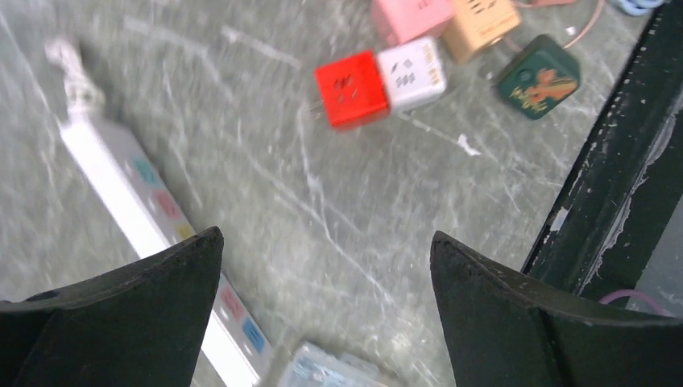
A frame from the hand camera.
Operator: How should I move, left or right, to get my gripper in line with the green cube?
Robot: I'd say right.
Operator: So how far away from us is the green cube in this picture? A rough figure will do.
Robot: 33 centimetres or so.
